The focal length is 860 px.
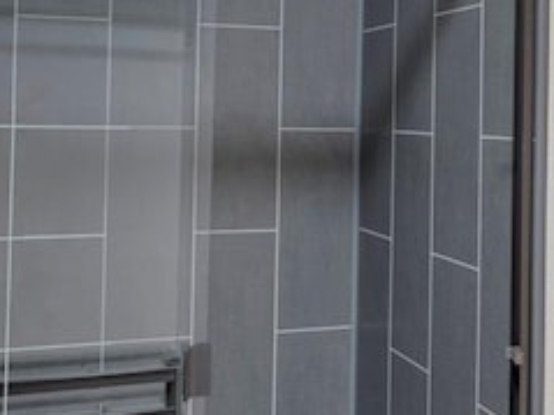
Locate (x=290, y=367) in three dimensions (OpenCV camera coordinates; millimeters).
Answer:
(43, 413, 2291)

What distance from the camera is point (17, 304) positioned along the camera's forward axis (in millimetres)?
1410

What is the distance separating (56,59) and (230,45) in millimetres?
681

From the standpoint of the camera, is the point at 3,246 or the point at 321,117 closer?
the point at 3,246

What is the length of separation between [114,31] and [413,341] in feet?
3.45

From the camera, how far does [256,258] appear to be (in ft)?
7.32

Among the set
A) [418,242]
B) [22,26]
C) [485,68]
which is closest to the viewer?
[22,26]

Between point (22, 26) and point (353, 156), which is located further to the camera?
point (353, 156)

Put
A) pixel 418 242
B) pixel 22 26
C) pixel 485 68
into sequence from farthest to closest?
pixel 418 242 > pixel 485 68 > pixel 22 26

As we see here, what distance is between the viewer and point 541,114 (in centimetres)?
152

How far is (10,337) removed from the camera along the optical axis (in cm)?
141

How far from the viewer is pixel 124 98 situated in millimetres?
1415

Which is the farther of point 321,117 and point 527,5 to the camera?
point 321,117

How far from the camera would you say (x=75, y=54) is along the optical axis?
139cm

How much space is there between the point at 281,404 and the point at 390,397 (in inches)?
11.7

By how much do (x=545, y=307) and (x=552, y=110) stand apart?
14.2 inches

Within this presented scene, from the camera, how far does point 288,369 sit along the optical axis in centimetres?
229

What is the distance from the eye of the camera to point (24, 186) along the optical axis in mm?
1400

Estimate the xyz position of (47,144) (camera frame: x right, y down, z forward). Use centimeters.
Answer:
(-35, -10, 140)

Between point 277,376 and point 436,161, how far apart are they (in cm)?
74

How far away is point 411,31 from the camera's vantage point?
2.01 metres

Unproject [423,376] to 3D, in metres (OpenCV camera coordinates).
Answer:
(0.34, 0.39, 1.99)

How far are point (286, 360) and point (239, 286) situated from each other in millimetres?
251
